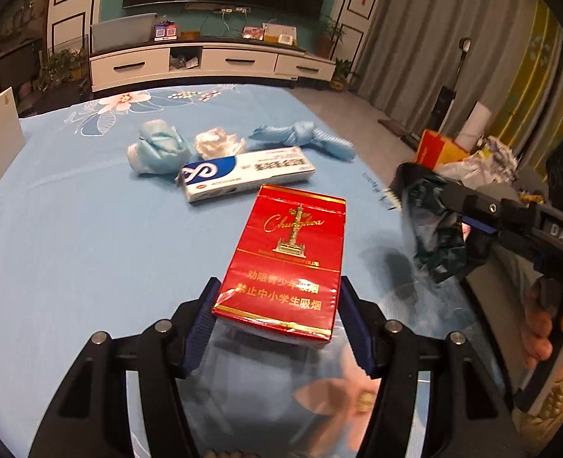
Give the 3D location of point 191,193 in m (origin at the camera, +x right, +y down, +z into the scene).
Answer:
(-0.075, -0.030, 0.182)

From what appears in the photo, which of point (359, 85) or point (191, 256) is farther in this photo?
point (359, 85)

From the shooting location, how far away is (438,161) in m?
1.01

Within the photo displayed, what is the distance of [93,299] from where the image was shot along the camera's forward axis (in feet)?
0.40

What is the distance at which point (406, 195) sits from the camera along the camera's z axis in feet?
0.51

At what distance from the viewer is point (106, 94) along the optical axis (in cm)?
111.4

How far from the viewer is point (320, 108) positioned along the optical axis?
1620mm

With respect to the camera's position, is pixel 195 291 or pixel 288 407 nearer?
pixel 288 407

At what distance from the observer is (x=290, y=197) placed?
0.467 ft

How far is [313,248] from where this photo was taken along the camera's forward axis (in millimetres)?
121

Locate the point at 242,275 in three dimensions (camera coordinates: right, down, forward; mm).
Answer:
(-19, 22, 110)

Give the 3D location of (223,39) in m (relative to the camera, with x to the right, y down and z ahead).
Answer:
(-0.414, -1.367, 1.225)

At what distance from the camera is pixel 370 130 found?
5.187 feet

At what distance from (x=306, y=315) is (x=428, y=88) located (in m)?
2.34

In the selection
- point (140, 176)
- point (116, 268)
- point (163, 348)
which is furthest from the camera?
point (140, 176)

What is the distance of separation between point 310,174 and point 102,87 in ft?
5.79

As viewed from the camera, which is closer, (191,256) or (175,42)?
(191,256)

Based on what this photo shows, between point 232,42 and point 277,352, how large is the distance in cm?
186.3

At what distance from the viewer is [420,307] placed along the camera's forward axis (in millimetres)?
185

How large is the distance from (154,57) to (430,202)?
5.830 ft

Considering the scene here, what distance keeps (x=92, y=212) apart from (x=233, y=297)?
17.4 centimetres

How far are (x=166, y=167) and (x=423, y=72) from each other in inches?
93.17

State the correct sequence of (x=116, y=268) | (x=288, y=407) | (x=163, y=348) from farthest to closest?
(x=116, y=268), (x=288, y=407), (x=163, y=348)
